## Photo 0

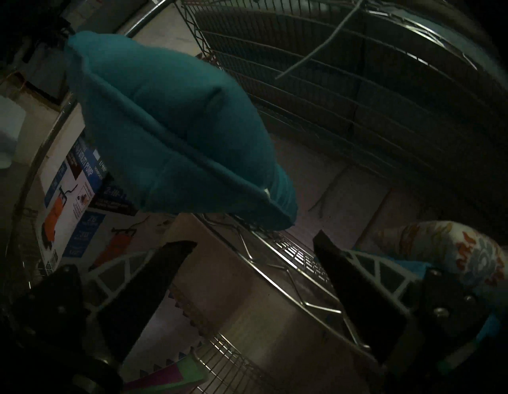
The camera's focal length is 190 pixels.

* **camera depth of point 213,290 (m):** 0.665
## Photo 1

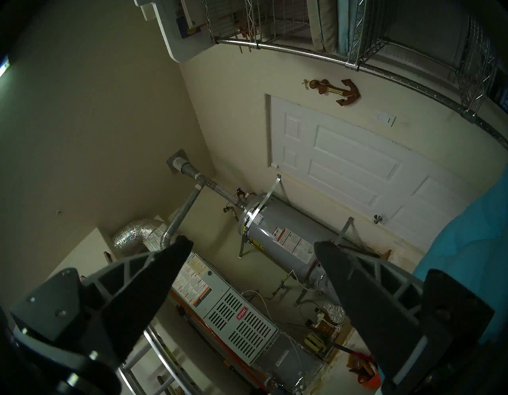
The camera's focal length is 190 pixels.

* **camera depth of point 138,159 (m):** 2.062
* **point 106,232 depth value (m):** 2.106
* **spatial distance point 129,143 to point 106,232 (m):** 1.117
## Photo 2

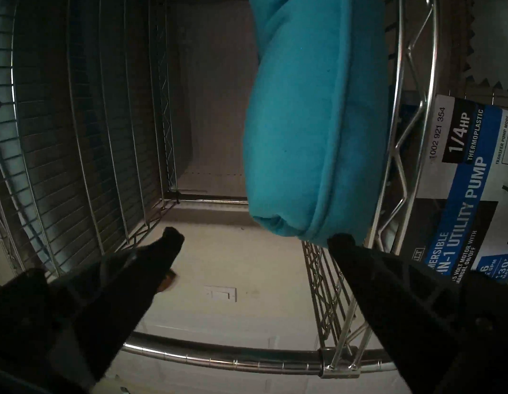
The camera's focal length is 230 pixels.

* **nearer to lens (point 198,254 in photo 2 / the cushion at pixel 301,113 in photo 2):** cushion at pixel 301,113 in photo 2
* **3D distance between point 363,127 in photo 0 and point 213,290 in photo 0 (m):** 0.702
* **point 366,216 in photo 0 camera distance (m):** 0.663
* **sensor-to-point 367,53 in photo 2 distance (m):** 0.101
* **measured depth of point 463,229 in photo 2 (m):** 0.198
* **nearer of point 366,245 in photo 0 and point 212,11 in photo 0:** point 212,11 in photo 0
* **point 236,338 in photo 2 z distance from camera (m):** 0.998
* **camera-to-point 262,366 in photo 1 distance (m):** 1.337
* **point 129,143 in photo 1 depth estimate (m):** 1.891
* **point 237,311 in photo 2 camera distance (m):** 0.906
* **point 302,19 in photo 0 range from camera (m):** 0.308
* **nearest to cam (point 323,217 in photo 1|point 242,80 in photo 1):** point 242,80 in photo 1
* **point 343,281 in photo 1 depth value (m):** 0.083
